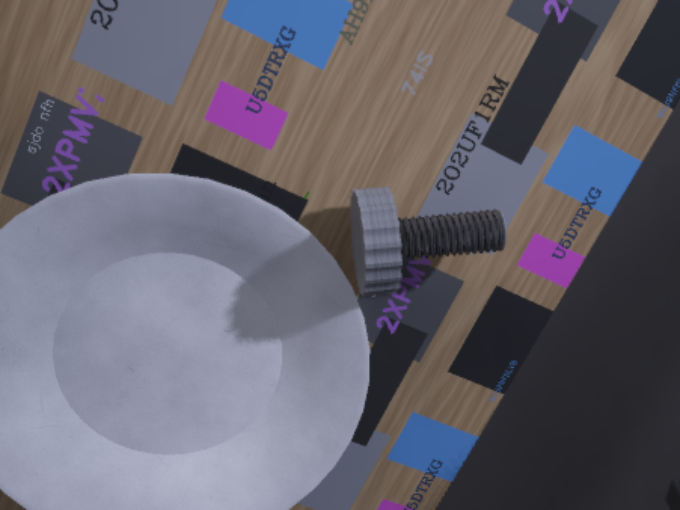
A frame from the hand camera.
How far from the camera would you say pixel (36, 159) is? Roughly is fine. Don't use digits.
Thirty-one centimetres.
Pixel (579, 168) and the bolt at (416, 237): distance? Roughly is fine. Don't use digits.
Ten centimetres.
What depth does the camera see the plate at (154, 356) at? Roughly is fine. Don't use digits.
Thirty-four centimetres.
